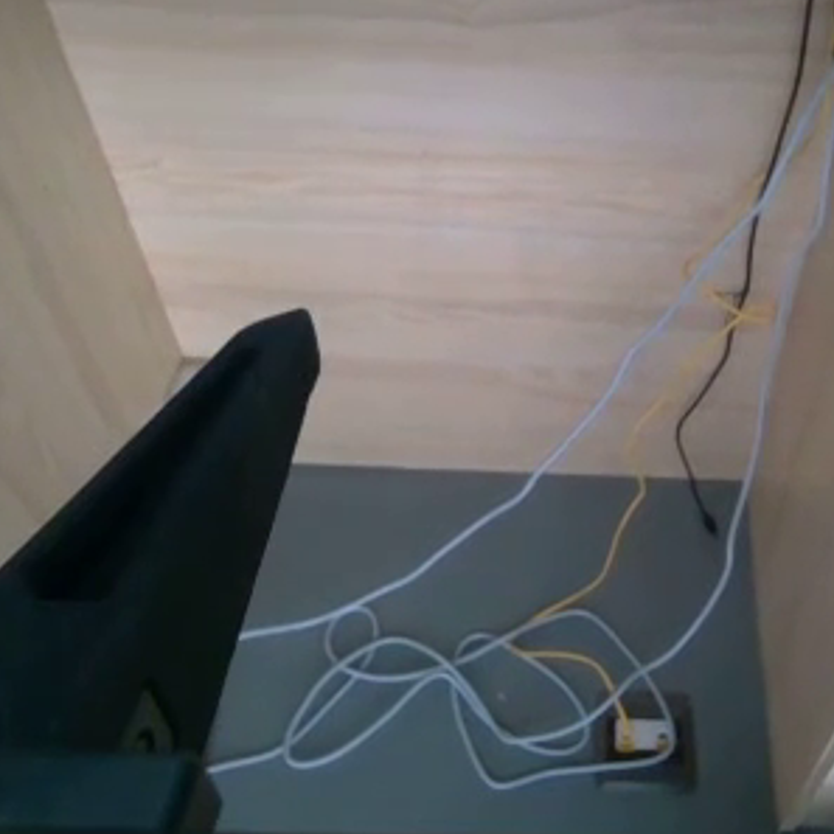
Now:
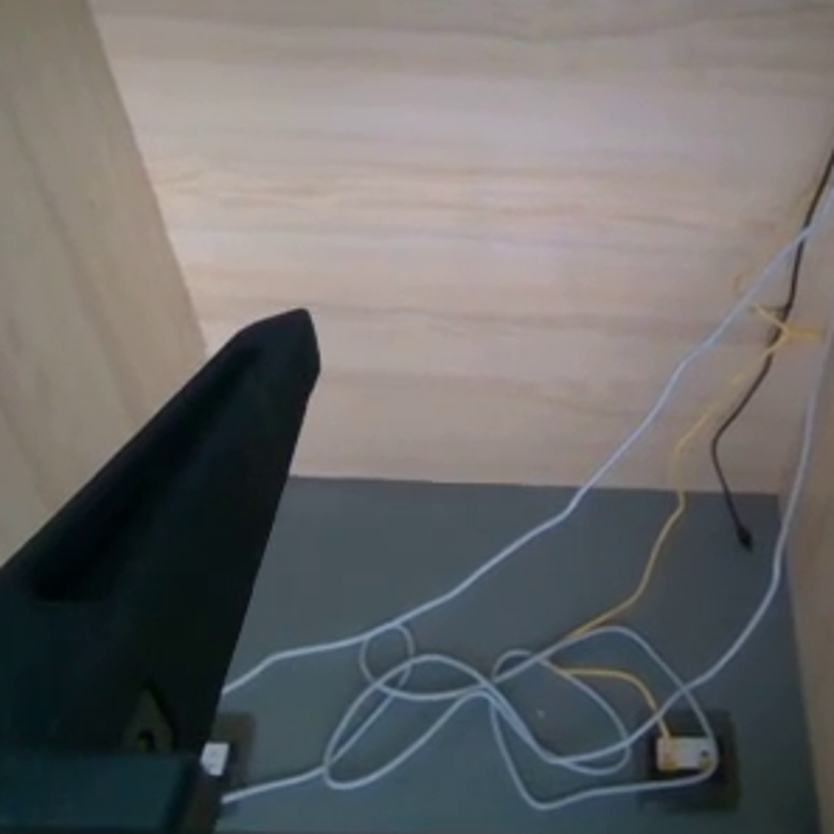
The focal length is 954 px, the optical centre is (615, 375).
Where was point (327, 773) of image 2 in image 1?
[287, 753]
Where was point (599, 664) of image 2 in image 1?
[560, 647]
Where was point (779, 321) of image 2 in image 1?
[733, 305]
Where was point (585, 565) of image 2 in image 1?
[550, 551]
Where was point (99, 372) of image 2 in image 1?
[53, 353]
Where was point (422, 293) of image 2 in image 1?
[382, 279]
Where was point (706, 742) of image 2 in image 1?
[664, 725]
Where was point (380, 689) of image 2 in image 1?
[343, 670]
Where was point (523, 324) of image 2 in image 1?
[483, 310]
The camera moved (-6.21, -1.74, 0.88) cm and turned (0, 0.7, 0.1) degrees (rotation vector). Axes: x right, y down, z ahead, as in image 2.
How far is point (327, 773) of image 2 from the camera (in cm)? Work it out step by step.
Match in image 1: (287, 753)
Lens distortion: small
Corrected for the turn = (287, 753) rotated by (0, -0.7, -0.1) degrees = (275, 755)
Disparity in x = 275 - 327 = -52 px
Pixels from centre = 275 - 615 = -340 px
Depth = (focal length · move right - pixels from centre · move ahead) / disparity = (954 · (-6.21) - (-340) · 0.88) / (-52) = (-5924.34 - (-299.2)) / (-52) = -5625.14 / (-52) = 108.2 cm
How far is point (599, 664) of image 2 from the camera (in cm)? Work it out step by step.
Match in image 1: (560, 647)
Lens distortion: small
Corrected for the turn = (560, 647) rotated by (0, -0.7, -0.1) degrees = (549, 647)
Disparity in x = 549 - 599 = -50 px
Pixels from centre = 549 - 615 = -66 px
Depth = (focal length · move right - pixels from centre · move ahead) / disparity = (954 · (-6.21) - (-66) · 0.88) / (-50) = (-5924.34 - (-58.08)) / (-50) = -5866.26 / (-50) = 117.3 cm
